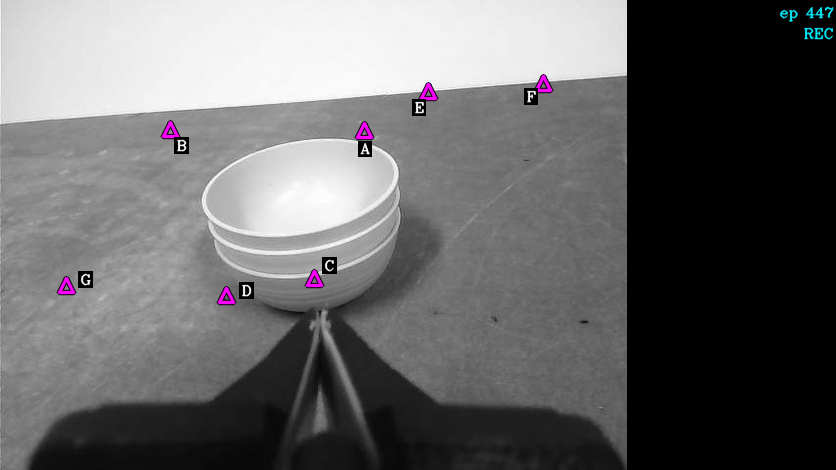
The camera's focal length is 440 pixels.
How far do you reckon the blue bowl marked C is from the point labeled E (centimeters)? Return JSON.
{"result_cm": 56.0}
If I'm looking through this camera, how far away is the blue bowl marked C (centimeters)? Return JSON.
{"result_cm": 26.8}
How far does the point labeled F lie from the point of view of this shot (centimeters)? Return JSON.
{"result_cm": 67.9}
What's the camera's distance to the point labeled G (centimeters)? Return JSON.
{"result_cm": 38.9}
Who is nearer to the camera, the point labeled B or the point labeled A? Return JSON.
{"result": "point labeled A"}
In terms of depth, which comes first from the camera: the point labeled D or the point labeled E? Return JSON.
{"result": "point labeled D"}
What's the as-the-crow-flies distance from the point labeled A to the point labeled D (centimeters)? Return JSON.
{"result_cm": 35.7}
